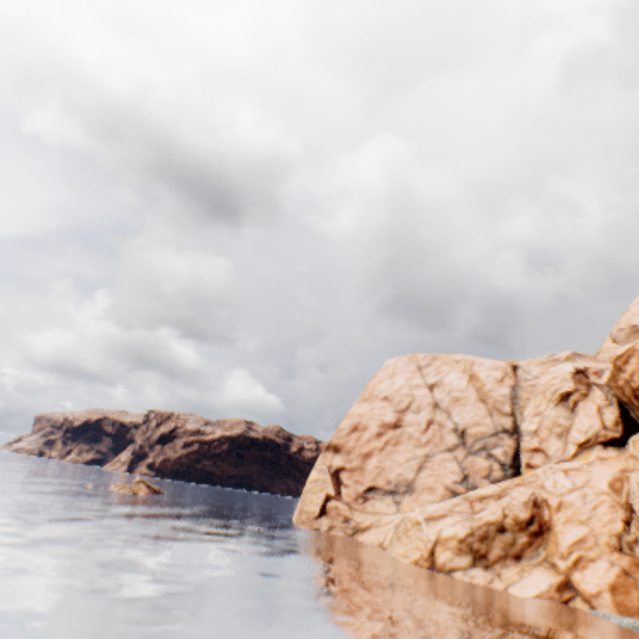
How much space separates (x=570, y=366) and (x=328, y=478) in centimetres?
3471

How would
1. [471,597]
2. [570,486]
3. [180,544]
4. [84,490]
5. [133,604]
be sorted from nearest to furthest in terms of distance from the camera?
[133,604] → [471,597] → [180,544] → [570,486] → [84,490]

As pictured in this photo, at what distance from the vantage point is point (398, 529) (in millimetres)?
61114

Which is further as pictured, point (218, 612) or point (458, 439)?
point (458, 439)

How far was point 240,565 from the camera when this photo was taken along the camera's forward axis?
1636 inches

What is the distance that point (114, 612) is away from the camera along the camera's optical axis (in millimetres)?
25916

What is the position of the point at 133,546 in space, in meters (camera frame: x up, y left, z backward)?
(-17.23, 14.43, -42.17)

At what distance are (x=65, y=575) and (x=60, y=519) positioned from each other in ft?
68.5

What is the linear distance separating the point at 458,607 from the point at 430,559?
15.0 meters

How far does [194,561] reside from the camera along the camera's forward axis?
4017 centimetres

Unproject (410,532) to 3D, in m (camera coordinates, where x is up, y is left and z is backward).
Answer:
(-21.27, -8.83, -57.73)

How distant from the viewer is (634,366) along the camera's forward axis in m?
59.5

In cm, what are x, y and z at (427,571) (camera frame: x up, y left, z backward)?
(-2230, -932, -5150)

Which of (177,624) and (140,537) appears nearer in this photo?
(177,624)

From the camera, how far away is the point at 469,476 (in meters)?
76.5

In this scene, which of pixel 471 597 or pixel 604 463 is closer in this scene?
pixel 471 597

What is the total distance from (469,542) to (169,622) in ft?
112

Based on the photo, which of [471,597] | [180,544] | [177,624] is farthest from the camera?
[180,544]

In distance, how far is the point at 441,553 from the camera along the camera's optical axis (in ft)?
174

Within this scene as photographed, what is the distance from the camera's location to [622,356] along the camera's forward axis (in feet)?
199

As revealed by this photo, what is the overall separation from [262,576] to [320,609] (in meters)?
7.47

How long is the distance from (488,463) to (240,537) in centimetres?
3721

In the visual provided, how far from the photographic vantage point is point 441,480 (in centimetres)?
7673
